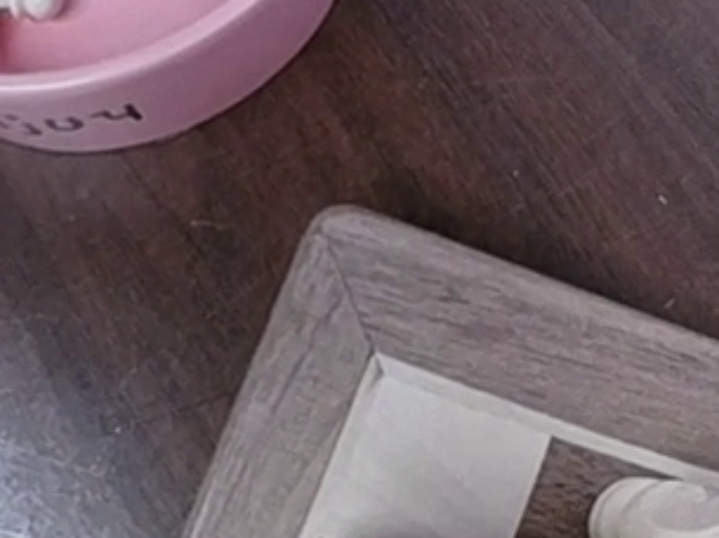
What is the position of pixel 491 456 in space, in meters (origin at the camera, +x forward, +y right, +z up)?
(0.132, 0.022, -0.032)

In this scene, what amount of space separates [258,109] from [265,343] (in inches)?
2.28

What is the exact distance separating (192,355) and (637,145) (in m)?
0.106

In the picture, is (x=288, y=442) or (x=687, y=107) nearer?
(x=288, y=442)

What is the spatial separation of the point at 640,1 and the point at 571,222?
59 mm

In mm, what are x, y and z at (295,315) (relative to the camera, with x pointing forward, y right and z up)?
(136, -11, -8)

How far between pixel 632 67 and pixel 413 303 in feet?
0.270

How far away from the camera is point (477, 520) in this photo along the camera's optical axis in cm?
13.0

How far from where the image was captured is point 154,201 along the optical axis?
16.5cm

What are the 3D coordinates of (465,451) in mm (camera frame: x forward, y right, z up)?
(132, 18, -31)

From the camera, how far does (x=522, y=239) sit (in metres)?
0.164

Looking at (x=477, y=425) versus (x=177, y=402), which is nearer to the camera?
(x=477, y=425)

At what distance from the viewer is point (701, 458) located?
0.433ft

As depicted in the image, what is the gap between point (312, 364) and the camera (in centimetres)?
13.4

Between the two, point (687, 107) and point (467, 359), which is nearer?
point (467, 359)

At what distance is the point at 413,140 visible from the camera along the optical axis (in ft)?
0.552

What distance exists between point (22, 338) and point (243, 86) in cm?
7.1

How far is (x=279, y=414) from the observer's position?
0.133 m

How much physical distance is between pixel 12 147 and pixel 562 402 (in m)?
0.127

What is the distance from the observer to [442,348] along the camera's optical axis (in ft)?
0.444

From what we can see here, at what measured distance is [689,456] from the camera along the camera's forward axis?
0.132 m
